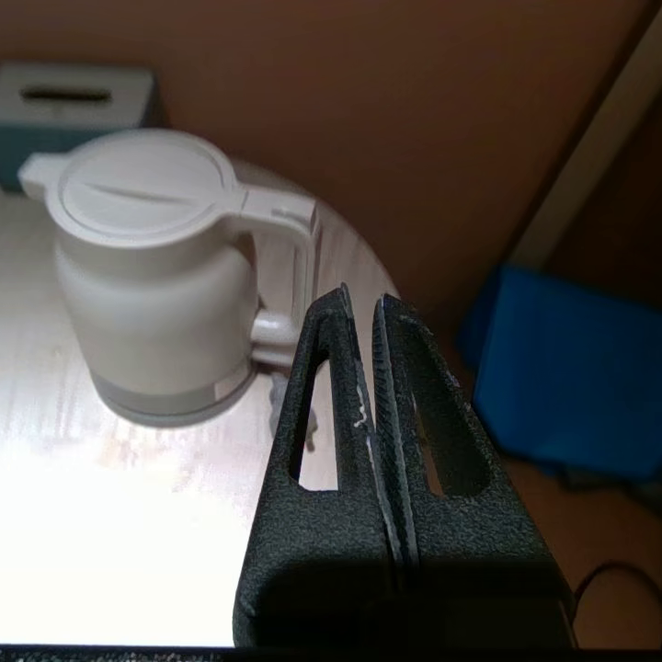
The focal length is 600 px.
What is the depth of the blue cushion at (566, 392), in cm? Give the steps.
Real size ≈ 23.7 cm
Edges: (546, 462), (596, 293)
Size in pixels = √((596 − 546)² + (462 − 293)²) = 176 px
Distance from the camera = focal length × real size / size in pixels = 600 × 23.7 / 176 = 80.8 cm
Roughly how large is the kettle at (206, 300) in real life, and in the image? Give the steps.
Real size ≈ 20.8 cm
Edges: (146, 130), (240, 395)
Size in pixels = √((240 − 146)² + (395 − 130)²) = 281 px
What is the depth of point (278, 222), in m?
0.345
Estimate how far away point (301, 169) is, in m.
0.762
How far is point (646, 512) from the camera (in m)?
0.766
